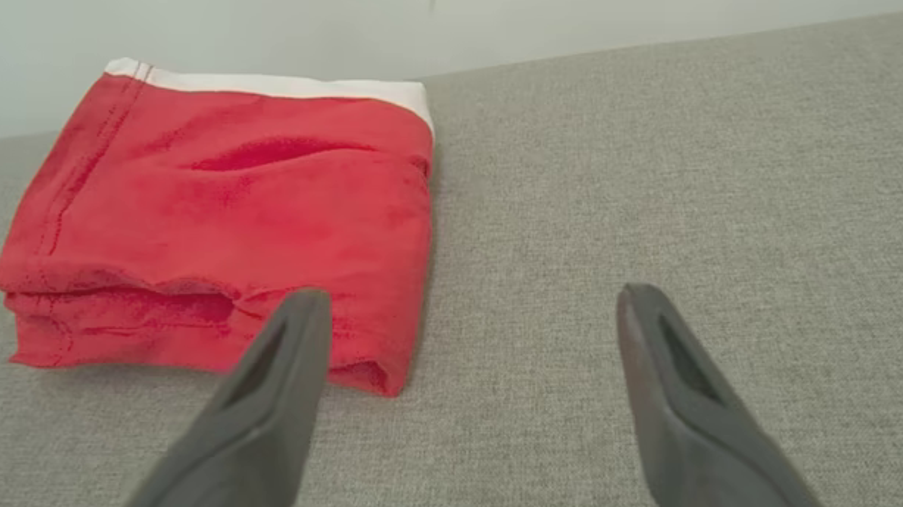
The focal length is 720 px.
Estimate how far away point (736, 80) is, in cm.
36.7
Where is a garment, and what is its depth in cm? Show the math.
Position in the image: (233, 187)
Edge pixels: (20, 208), (429, 241)
Apparent span = sqrt((429 - 20)^2 + (241 - 208)^2) = 410 px
Actual span: about 16.4 cm
Distance = focal length * actual span / apparent span = 720 * 16.4 / 410 = 28.8 cm
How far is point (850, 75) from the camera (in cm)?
35.0
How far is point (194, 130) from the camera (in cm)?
32.1
